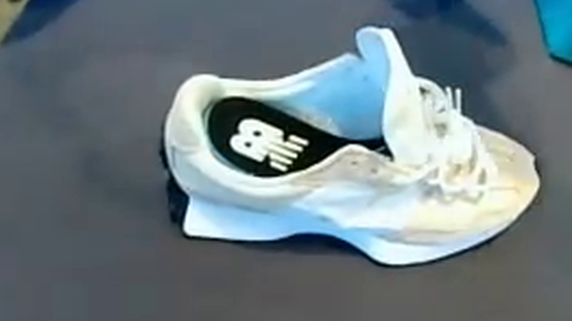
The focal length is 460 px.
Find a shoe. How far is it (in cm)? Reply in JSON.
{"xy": [341, 160], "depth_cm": 26.2}
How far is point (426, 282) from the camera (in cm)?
35.5
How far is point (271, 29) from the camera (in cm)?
43.8
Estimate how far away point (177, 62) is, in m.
0.409
